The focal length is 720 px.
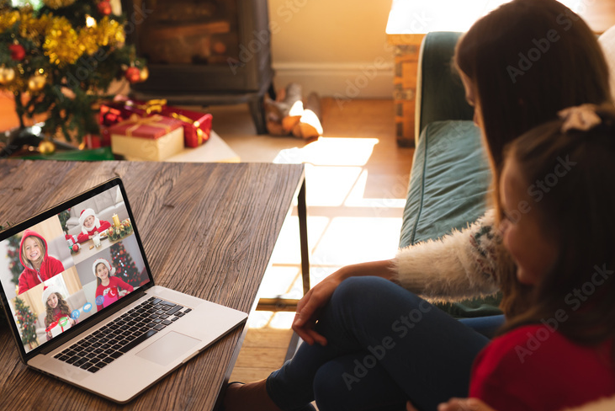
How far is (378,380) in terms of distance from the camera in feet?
4.04

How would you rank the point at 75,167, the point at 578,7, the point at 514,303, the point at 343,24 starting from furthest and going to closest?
the point at 343,24 > the point at 578,7 > the point at 75,167 > the point at 514,303

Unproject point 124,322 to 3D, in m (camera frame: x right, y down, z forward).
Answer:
(-0.31, 0.20, 1.25)

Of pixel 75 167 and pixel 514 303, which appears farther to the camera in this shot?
pixel 75 167

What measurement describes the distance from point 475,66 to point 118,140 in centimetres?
208

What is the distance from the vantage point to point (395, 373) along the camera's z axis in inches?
46.9

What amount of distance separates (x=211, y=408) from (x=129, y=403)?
0.12m

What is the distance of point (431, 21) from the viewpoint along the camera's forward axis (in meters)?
2.96

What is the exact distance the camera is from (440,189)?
73.7 inches

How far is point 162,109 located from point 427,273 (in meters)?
2.07

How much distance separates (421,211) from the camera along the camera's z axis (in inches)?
71.2

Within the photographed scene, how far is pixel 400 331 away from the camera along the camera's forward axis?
46.8 inches

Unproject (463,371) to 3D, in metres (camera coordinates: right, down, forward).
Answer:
(0.25, 0.26, 1.14)

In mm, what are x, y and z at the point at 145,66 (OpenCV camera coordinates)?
(-707, -607, 3184)

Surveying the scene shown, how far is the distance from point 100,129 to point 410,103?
51.9 inches

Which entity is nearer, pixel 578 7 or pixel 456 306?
pixel 456 306

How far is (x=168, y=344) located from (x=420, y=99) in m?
1.36

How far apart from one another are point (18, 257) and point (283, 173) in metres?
0.81

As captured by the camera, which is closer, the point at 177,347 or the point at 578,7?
the point at 177,347

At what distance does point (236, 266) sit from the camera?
1.41 m

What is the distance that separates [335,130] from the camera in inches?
134

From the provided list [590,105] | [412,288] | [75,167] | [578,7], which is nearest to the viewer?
[590,105]

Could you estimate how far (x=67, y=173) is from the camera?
1835 millimetres
